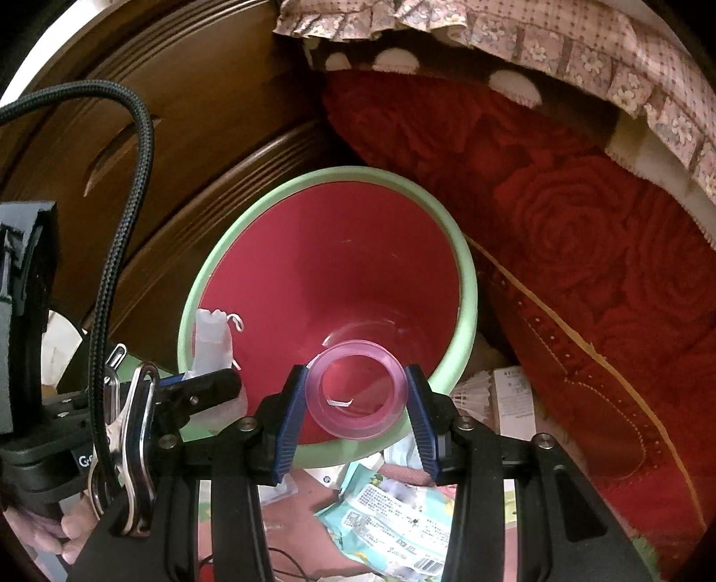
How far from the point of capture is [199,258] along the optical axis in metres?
0.263

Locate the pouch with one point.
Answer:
(210, 336)

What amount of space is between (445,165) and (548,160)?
0.087 m

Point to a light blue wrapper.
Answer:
(394,524)

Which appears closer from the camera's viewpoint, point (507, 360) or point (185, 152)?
point (185, 152)

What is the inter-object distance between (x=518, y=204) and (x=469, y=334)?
0.314 ft

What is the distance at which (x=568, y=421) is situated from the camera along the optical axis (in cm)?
24.2

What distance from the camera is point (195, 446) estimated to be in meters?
0.064

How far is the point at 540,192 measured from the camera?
0.134 m

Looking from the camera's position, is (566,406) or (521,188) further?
(566,406)

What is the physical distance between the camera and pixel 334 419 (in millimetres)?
115

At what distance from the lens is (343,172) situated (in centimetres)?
22.1

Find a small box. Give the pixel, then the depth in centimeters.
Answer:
(515, 399), 30.0 centimeters

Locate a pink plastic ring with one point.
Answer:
(356, 394)

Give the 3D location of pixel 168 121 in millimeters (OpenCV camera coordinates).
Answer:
(-163, -154, 158)

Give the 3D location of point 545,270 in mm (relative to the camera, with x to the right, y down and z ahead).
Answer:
(140, -21, 168)

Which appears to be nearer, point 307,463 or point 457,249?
point 307,463

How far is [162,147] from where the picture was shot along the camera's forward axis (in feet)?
0.557

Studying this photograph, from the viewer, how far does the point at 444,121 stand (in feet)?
0.510

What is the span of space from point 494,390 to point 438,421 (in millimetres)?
294

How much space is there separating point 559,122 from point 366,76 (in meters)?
0.152
